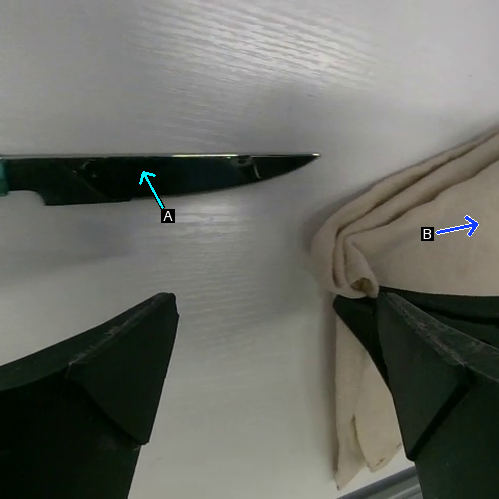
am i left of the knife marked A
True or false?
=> False
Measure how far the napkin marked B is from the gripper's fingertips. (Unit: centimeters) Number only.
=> 17.4
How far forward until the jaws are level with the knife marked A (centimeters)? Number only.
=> 4.0
